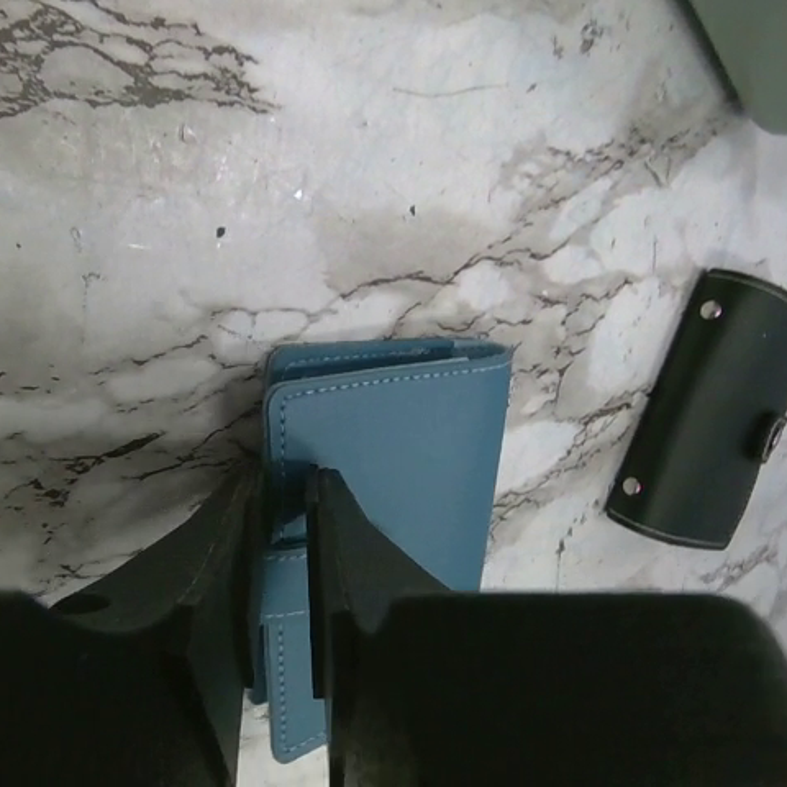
What distance is there between the card holder near (402,413) and the black snap wallet near (745,345)? No need to be exact. Tell me briefly. About 16 cm, straight-line.
The length of the black snap wallet is what? No need to be exact. Answer in a sentence. It comes to about 10 cm.
Before I do anything, I need to know how wide the black snap wallet is. No need to be exact. Tell me briefly. Looks like 6 cm.
